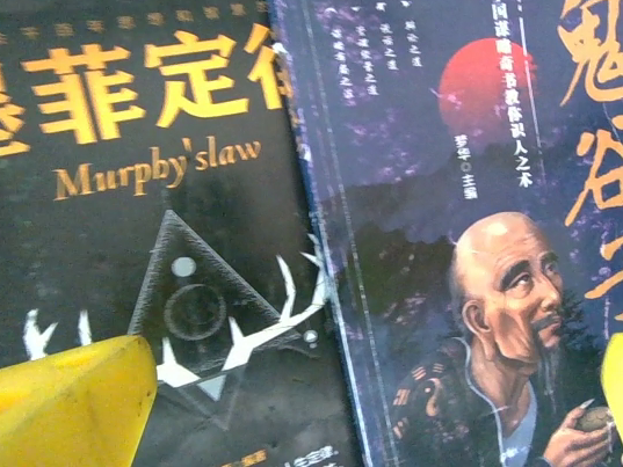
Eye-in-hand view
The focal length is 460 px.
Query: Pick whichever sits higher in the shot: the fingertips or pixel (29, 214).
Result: pixel (29, 214)
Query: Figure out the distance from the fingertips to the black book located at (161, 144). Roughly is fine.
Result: 91mm
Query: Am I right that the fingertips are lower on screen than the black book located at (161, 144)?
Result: yes
